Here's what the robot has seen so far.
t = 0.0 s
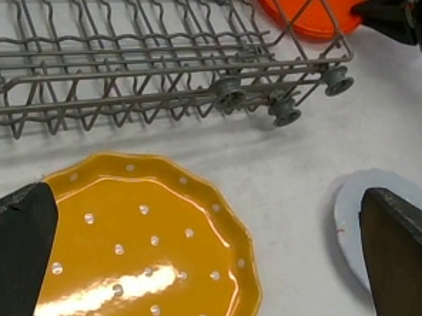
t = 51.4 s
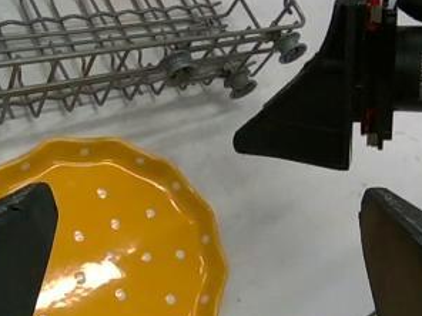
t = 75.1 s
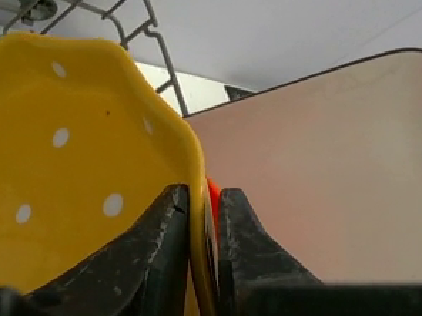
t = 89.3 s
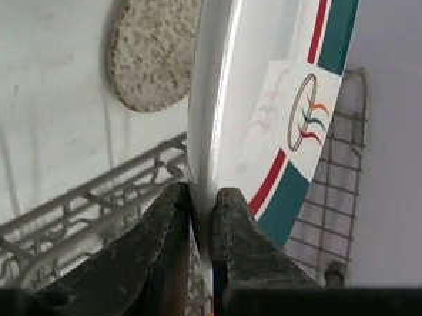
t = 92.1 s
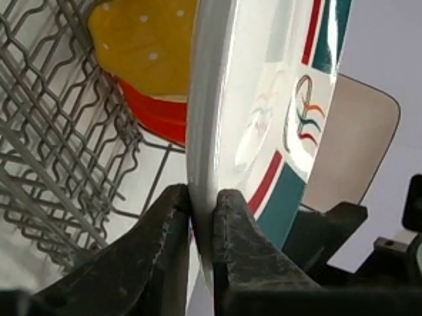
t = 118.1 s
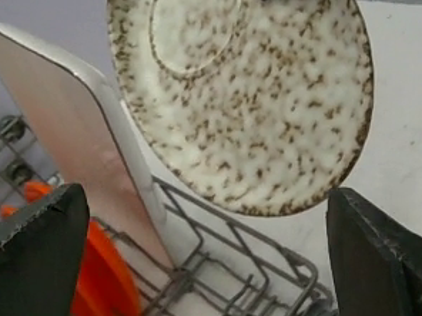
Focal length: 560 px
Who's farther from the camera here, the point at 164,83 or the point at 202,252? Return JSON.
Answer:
{"value": "point at 202,252"}
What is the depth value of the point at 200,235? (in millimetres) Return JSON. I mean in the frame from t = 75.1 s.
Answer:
{"value_mm": 124}
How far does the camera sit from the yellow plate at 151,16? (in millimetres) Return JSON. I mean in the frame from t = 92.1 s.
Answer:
{"value_mm": 468}
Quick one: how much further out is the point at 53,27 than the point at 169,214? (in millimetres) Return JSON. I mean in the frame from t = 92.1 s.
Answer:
{"value_mm": 309}
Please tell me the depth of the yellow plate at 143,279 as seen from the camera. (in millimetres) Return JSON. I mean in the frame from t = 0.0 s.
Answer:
{"value_mm": 430}
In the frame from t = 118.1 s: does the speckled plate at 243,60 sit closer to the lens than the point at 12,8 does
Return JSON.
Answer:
{"value": true}
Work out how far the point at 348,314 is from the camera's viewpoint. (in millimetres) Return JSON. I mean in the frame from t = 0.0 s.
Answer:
{"value_mm": 502}
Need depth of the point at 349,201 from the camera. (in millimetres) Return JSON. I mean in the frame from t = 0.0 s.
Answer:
{"value_mm": 548}
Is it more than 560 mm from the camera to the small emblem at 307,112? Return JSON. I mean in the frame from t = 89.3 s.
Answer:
{"value": false}
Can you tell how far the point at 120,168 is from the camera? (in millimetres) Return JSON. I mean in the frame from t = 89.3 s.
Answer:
{"value_mm": 427}
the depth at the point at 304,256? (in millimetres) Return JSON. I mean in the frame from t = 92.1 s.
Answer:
{"value_mm": 332}
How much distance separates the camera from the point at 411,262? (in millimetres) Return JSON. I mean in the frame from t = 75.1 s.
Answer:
{"value_mm": 286}
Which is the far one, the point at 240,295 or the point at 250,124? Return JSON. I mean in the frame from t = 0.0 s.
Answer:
{"value": "point at 250,124"}
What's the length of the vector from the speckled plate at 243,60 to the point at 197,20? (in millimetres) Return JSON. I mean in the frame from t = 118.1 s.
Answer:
{"value_mm": 39}
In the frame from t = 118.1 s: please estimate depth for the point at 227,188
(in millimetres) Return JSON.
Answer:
{"value_mm": 230}
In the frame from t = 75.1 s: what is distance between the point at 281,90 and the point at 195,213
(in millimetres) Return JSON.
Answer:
{"value_mm": 214}
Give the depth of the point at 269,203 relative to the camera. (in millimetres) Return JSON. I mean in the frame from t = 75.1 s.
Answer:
{"value_mm": 331}
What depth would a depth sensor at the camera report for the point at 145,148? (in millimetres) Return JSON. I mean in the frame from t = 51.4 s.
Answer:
{"value_mm": 495}
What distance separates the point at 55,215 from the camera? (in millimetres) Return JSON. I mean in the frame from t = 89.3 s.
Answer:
{"value_mm": 386}
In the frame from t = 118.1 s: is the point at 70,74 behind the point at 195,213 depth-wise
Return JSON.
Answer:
{"value": false}
